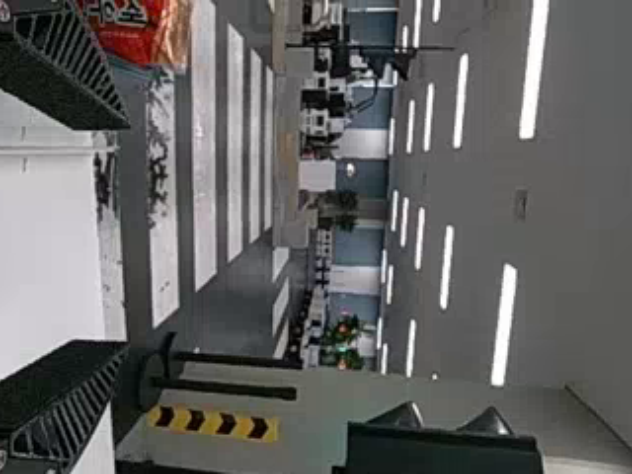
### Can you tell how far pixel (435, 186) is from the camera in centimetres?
758 cm

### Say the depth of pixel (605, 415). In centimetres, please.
266 cm

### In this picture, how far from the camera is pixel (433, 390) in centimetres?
296 cm

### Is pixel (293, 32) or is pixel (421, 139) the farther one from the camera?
Pixel (421, 139)

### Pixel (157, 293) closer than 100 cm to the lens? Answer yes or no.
No

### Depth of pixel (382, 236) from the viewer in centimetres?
1453 cm

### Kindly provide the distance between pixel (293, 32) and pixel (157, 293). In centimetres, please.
519 cm

